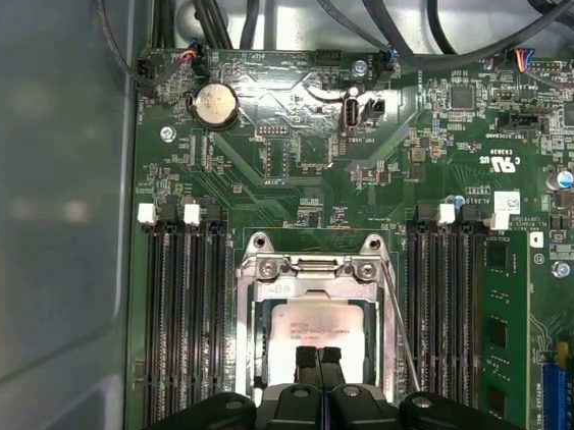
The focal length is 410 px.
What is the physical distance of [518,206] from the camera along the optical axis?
197 mm

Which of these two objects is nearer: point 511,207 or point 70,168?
point 70,168

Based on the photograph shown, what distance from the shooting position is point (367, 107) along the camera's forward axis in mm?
193

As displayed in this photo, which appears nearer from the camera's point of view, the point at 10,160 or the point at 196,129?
the point at 10,160

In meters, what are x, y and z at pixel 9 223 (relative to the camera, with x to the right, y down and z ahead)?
(-0.080, 0.002, 0.117)

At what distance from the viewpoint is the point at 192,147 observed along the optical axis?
0.656ft

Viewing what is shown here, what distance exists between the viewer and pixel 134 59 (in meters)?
0.20

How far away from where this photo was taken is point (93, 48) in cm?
16.1

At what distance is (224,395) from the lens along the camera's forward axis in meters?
0.11

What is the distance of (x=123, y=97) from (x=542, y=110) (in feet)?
0.67

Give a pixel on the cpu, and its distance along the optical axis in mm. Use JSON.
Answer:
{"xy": [314, 318], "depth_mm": 188}

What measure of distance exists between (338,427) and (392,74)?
0.536ft

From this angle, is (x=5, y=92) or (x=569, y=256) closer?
(x=5, y=92)

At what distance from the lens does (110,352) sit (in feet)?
0.61

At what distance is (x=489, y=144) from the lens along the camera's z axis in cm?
19.9

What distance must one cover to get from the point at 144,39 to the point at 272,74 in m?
0.07

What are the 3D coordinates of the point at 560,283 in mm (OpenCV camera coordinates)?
(135, 34, 195)
